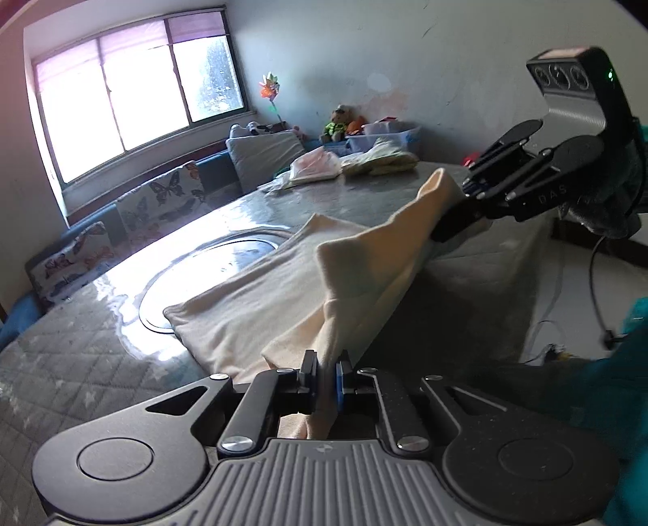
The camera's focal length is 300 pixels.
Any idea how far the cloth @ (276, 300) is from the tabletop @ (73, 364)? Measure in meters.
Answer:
0.317 m
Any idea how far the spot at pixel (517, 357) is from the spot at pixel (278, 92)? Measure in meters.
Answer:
2.629 m
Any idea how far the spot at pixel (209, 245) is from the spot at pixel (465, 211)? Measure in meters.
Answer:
0.461 m
